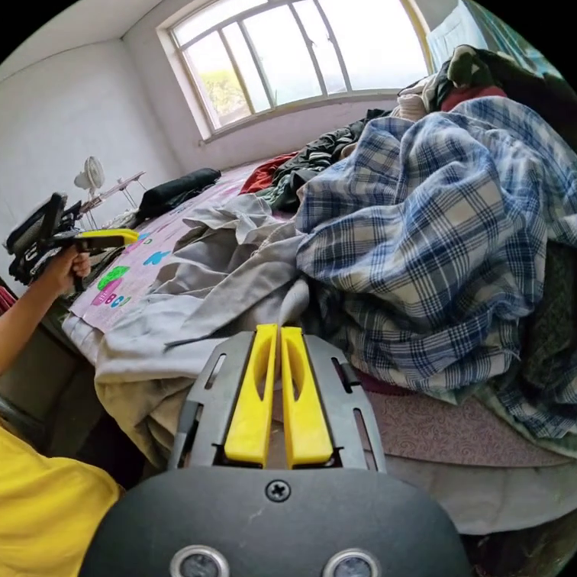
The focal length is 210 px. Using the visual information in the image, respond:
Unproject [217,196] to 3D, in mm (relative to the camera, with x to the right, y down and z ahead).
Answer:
(-329, -452, 964)

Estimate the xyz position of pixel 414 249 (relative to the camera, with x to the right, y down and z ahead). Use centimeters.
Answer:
(7.6, -2.6, 12.0)

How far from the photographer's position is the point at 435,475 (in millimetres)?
89

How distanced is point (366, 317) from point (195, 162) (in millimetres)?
2817

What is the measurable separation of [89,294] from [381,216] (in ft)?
2.60

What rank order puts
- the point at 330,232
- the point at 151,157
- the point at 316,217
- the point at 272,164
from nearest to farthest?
the point at 330,232, the point at 316,217, the point at 272,164, the point at 151,157

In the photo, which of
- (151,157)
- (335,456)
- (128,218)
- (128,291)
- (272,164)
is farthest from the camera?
(151,157)

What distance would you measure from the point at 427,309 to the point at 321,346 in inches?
2.81

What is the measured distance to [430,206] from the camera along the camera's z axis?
0.371 feet

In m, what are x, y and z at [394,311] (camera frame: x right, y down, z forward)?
(0.081, 0.015, 0.153)

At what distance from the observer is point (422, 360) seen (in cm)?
11.2

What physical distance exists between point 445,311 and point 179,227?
783mm

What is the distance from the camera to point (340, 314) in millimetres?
208

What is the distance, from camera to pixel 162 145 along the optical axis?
2028 millimetres

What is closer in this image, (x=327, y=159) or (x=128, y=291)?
(x=128, y=291)

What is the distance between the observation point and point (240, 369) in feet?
0.26

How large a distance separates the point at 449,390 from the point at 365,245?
5.05 inches

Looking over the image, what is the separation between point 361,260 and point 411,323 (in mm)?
58

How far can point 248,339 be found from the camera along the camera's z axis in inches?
3.89

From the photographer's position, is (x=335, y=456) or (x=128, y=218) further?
(x=128, y=218)

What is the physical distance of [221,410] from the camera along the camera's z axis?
62 mm

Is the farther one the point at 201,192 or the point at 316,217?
the point at 201,192

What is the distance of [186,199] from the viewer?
124.3cm
